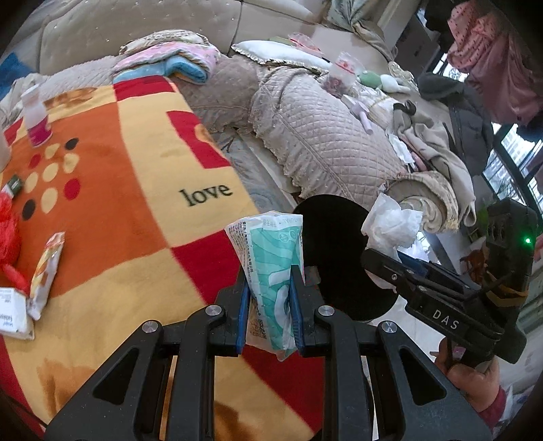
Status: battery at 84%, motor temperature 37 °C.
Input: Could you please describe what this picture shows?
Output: A black gripper holds a crumpled white and teal item over a colourful tablecloth, with a black round bin, a cluttered quilted sofa and another hand-held black device nearby.
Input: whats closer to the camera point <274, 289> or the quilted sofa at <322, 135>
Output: point <274, 289>
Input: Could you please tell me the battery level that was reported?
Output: The battery level is 84%.
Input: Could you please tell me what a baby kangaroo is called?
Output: A joey.
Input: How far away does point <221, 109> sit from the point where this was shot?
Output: roughly 97.2 centimeters
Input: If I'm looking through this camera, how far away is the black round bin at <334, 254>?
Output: roughly 40.4 centimeters
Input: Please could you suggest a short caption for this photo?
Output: Tidying up in a cluttered living space.
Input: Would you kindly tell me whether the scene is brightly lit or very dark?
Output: The scene is fairly brightly lit.
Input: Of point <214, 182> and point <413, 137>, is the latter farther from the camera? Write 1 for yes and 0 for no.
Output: 1
